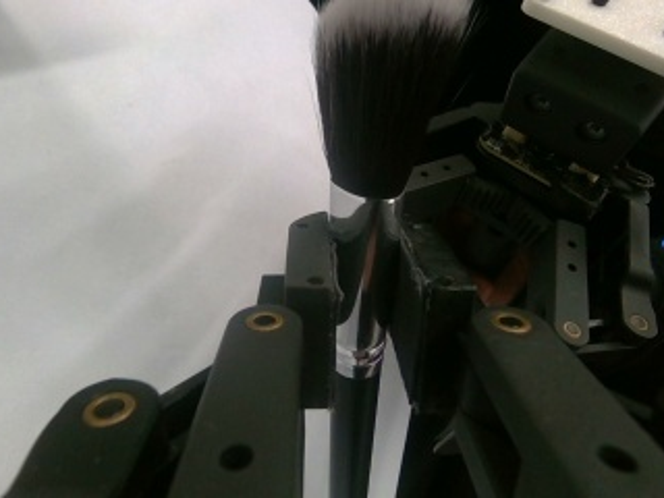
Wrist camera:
Prompt: Camera distance of the spot at (496, 111)? Roughly is fine. Say it as you would aloud.
Response: Eighteen centimetres

Prompt: The spot at (422, 459) and the spot at (391, 54): which is further from the camera?
Response: The spot at (422, 459)

Prompt: How far is it from the spot at (115, 104) over to the spot at (391, 54)? Roughly is fine. Say it as you would aloud.
Response: Eighteen centimetres

Prompt: Hey, which is nearer the camera, the spot at (310, 181) or the spot at (210, 243)?
Response: The spot at (210, 243)

Prompt: Looking at this photo, would you say the spot at (115, 104) is nearer to the camera than the spot at (382, 131)?
Response: No

Prompt: Find the real distance, not the image one, between the spot at (496, 111) and the spot at (382, 131). Roughly is fine. Say it as you would aloud.
Response: Twelve centimetres

